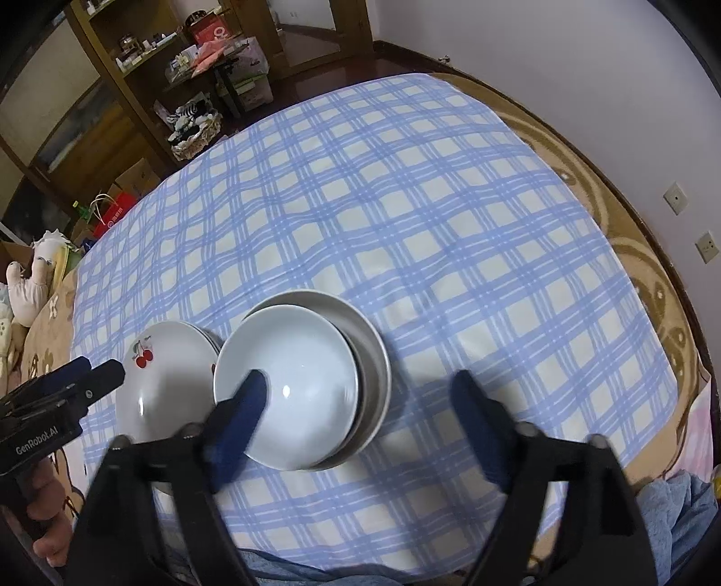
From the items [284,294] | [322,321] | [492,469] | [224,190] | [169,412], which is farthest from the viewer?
[224,190]

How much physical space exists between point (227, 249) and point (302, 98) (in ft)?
4.924

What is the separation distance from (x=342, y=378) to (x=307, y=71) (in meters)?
2.152

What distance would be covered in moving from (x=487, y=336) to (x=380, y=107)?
1.215ft

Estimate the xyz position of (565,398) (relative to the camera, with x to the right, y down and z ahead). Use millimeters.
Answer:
(183, 88, 185)

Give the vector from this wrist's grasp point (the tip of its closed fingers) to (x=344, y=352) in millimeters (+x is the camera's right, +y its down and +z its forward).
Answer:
(-11, -2, 48)

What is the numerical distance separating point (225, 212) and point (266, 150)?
0.405 feet

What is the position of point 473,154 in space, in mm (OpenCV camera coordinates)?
(144, -184, 296)

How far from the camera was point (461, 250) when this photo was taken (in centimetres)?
25.3

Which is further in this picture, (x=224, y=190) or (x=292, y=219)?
(x=224, y=190)

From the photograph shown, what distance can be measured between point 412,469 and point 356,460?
48mm

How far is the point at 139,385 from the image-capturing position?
0.248m

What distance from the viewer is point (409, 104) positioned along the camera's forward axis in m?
0.355

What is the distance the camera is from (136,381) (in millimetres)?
247

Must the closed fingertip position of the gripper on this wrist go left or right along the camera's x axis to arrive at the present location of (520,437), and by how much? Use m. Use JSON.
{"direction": "right", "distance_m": 0.047}

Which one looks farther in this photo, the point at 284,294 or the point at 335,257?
the point at 335,257

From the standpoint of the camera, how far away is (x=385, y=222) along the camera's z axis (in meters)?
0.279

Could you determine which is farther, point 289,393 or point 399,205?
point 399,205

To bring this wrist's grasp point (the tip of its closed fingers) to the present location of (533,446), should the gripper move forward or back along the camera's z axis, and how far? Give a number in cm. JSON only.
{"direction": "back", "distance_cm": 6.9}

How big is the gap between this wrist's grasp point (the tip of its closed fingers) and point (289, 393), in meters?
0.089

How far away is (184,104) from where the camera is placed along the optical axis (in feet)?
3.082

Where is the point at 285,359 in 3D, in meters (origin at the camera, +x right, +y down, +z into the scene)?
(-0.055, 0.045, 0.198)

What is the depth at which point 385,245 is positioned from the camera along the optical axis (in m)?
0.268

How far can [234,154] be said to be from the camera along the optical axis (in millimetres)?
385

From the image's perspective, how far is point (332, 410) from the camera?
179 mm

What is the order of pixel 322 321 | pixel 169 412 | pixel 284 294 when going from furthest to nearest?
pixel 169 412 > pixel 284 294 > pixel 322 321

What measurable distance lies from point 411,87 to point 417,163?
0.227 metres
